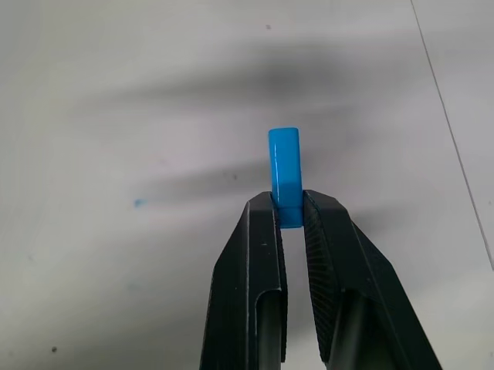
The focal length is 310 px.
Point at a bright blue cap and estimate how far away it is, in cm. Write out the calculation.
Location: (283, 139)
Opposite edges: (283, 128), (289, 227)
Apparent span = √((289 - 283)² + (227 - 128)²) = 99 px
Real span ≈ 3.1 cm
Distance from the camera = focal length × real span / apparent span = 310 × 3.1 / 99 = 9.7 cm
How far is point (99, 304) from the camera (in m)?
0.13
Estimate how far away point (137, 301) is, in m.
0.13
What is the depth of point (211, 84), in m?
0.16
